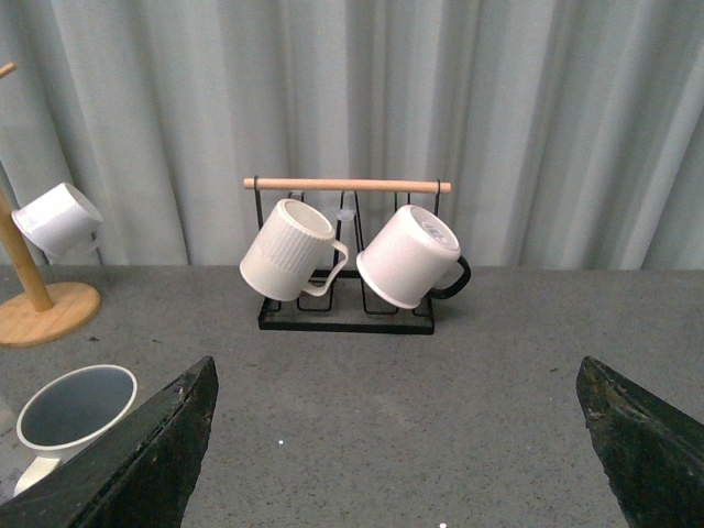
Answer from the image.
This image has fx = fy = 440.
the spot at column 75, row 140 z-depth (centimetres): 61.8
depth order the spot at column 20, row 76 vs the spot at column 323, row 512 - farther: spot at column 20, row 76
the spot at column 105, row 113/the spot at column 549, row 433 closer to camera: spot at column 549, row 433
camera depth of the spot at column 656, row 70 (centimetres): 57.7
camera depth of the spot at column 413, row 56 (centimetres): 57.2
